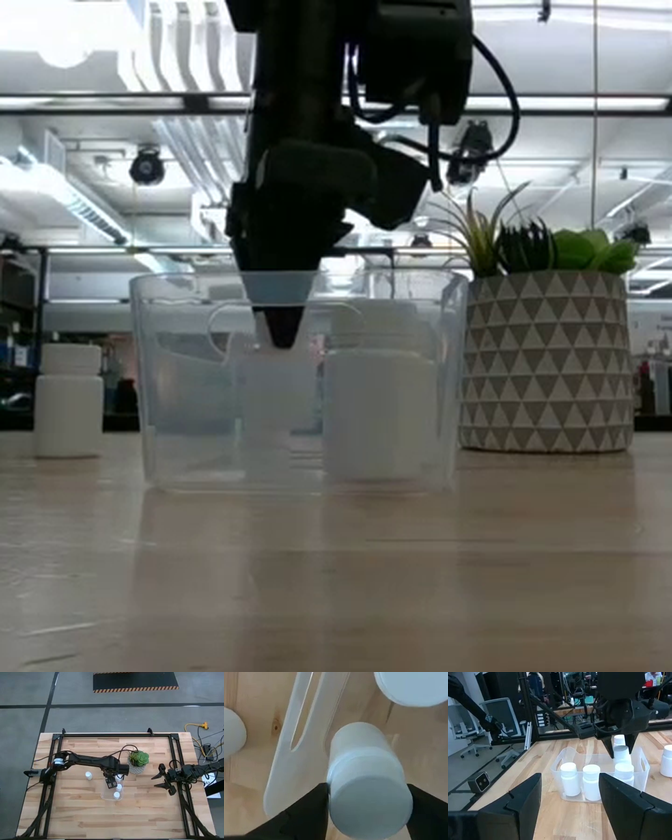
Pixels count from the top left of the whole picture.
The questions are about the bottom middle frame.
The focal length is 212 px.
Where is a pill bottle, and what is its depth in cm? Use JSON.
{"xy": [366, 791], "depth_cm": 8.8}
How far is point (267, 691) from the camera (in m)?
0.166
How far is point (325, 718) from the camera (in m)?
0.169
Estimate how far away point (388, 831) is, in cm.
9.4
